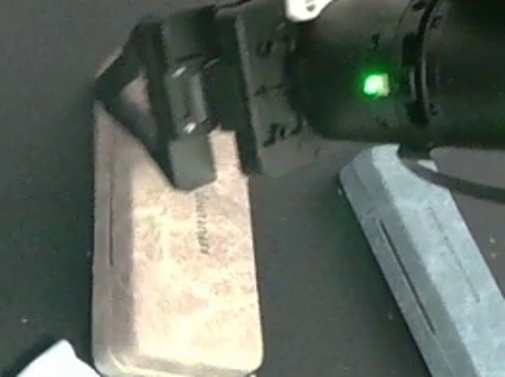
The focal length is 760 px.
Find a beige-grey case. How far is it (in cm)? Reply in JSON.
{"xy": [176, 308], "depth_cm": 30.5}
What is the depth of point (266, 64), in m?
0.28
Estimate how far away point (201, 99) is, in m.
0.28
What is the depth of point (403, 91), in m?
0.25
